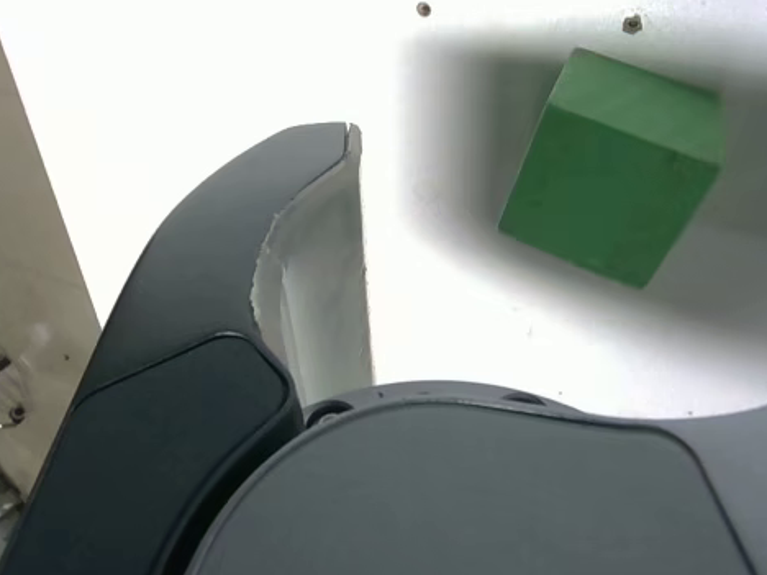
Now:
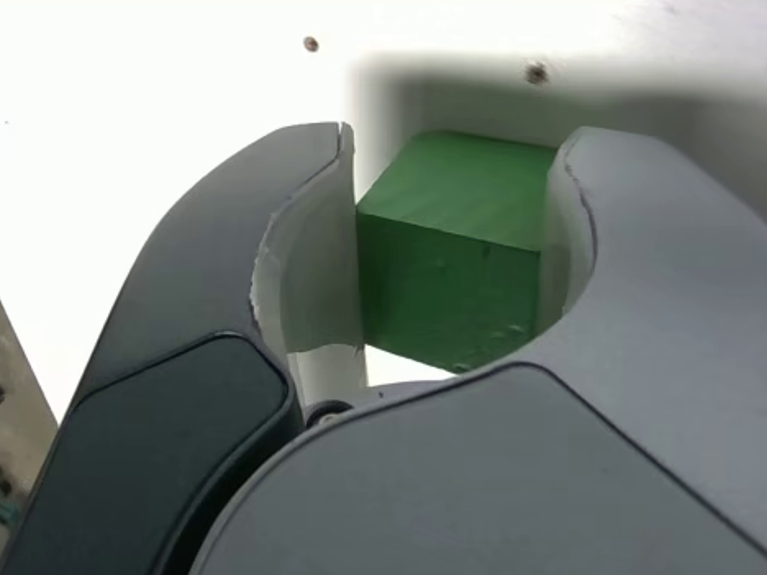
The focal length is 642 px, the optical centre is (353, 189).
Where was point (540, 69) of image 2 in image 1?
[634, 19]
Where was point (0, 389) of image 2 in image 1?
[20, 408]
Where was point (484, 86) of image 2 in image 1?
[583, 39]
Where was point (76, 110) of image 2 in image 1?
[185, 85]
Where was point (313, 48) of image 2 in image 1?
[426, 13]
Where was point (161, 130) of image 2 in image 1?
[269, 99]
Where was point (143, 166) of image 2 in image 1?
[247, 134]
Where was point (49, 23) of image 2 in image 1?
[169, 4]
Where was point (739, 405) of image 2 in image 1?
out of view
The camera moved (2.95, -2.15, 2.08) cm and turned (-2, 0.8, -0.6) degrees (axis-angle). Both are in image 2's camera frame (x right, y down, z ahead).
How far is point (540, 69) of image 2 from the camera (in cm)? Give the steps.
Same point in image 1: (634, 19)
Lens distortion: small
With the camera's turn undone = (634, 19) rotated by (2, -0.8, 0.6) degrees = (628, -1)
Disparity in x = 628 - 540 = 88 px
Pixels from centre = 628 - 353 = 275 px
Depth = (focal length · move right - pixels from centre · move ahead) / disparity = (642 · 2.95 - 275 · 2.08) / 88 = (1893.9 - 572) / 88 = 1321.9 / 88 = 15.0 cm
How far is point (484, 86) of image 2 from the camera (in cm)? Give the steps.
Same point in image 1: (583, 39)
Lens distortion: small
With the camera's turn undone = (583, 39) rotated by (2, -0.8, 0.6) degrees = (577, 18)
Disparity in x = 577 - 484 = 93 px
Pixels from centre = 577 - 353 = 224 px
Depth = (focal length · move right - pixels from centre · move ahead) / disparity = (642 · 2.95 - 224 · 2.08) / 93 = (1893.9 - 465.92) / 93 = 1427.98 / 93 = 15.4 cm
